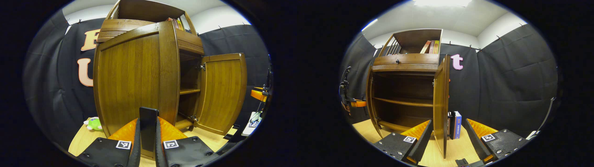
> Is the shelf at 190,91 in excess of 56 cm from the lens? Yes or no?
no
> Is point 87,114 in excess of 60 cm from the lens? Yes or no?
yes
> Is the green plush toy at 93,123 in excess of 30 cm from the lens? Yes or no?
yes
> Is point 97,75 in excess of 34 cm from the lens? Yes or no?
no
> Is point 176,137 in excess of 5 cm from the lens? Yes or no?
yes
